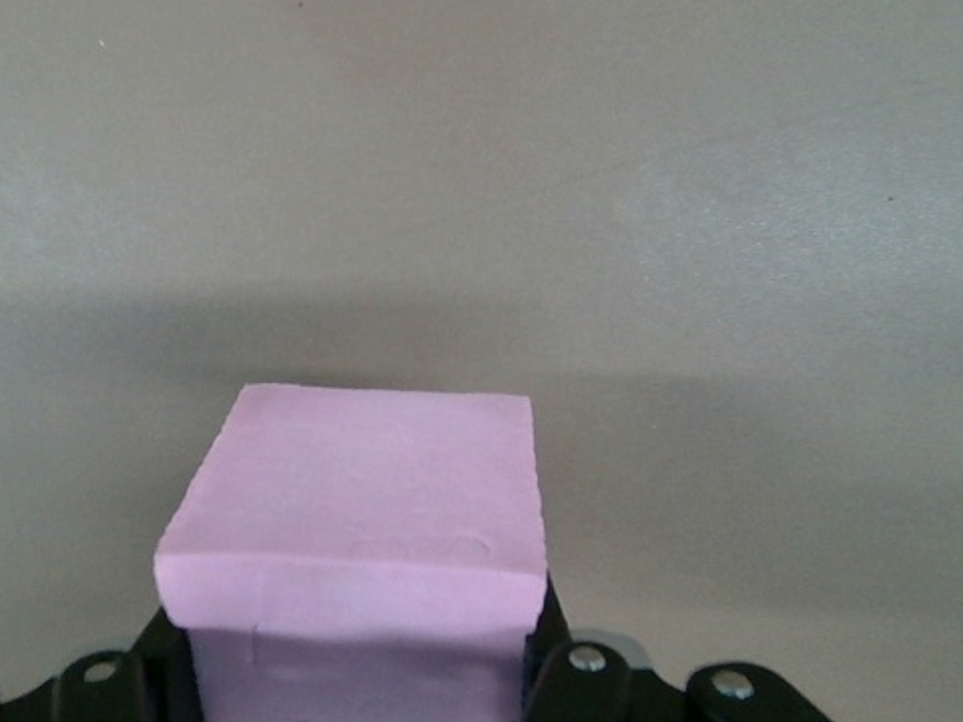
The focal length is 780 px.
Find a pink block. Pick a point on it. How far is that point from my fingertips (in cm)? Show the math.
Where the fingertips would meet: pixel (369, 582), depth ≈ 16.4 cm
Pink block: pixel (350, 552), depth ≈ 11.6 cm
Forward = object depth - fingertip depth = 11.6 - 16.4 = -4.8 cm
Right of the fingertips ≈ 0.0 cm
Down from the fingertips ≈ -2.2 cm
Distance = √(forward² + right² + down²) = √((-4.8)² + 0.0² + (-2.2)²) = 5.3 cm
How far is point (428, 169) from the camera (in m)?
0.280
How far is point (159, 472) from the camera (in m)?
0.297
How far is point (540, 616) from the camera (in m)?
0.127
